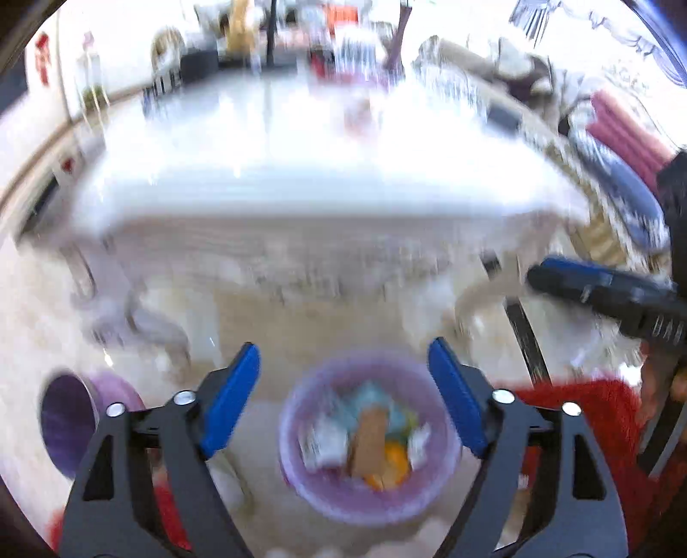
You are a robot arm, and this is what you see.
I'd like to know the distance between the point at x=454, y=374 and the point at x=558, y=313. Answer in centimetres. Approx. 104.8 cm.
What's the z-distance of the point at x=244, y=241 from the camera, in centimetres? Approx. 23.6 cm.
Say the depth of the white table near x=300, y=180. Answer in centimetres. Approx. 16.7 cm.
